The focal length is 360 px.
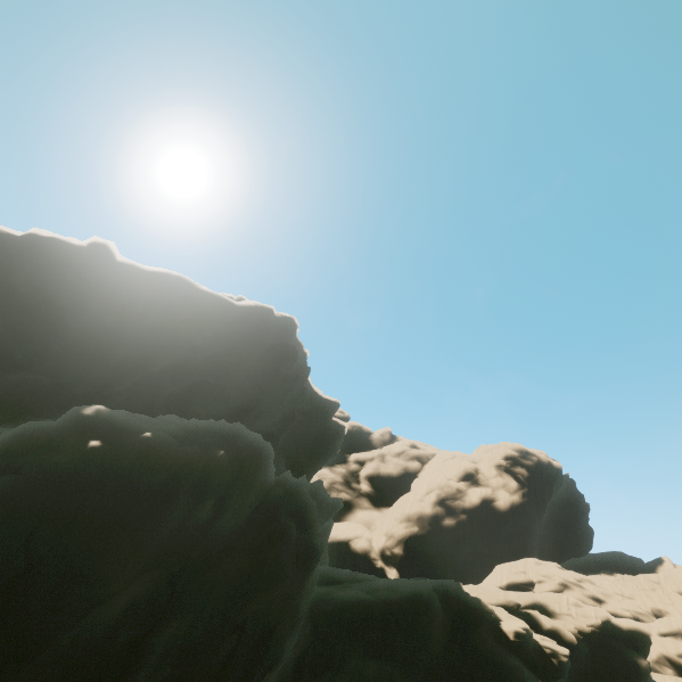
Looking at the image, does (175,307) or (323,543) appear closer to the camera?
(323,543)

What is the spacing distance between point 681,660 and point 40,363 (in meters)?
67.0

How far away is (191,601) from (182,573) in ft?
3.80

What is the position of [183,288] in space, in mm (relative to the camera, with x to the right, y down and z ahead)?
(-14922, -4962, 34788)

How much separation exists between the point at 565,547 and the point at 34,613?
91.6 meters

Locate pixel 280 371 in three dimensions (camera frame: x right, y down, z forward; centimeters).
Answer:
(-651, 335, 3961)

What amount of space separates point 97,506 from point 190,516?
332cm

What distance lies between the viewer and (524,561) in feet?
180

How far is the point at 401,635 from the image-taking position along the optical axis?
17013mm

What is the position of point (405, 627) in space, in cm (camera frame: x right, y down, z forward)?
(303, 1336, 1718)

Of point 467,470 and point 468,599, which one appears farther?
point 467,470

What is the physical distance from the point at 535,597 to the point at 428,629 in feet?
43.2

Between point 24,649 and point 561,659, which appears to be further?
point 561,659

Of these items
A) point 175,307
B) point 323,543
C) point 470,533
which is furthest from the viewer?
point 470,533

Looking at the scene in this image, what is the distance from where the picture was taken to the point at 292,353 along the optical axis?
41623mm

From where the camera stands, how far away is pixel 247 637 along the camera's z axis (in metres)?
12.7

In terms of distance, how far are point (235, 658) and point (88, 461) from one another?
8.09m

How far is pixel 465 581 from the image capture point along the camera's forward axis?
65664mm

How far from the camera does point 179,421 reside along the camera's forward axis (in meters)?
18.3

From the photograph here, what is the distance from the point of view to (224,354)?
111 ft

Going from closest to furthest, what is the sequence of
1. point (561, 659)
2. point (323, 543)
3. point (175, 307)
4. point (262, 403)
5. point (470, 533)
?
point (323, 543), point (561, 659), point (175, 307), point (262, 403), point (470, 533)

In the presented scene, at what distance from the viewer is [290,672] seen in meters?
16.0

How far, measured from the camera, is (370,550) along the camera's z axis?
70036 mm
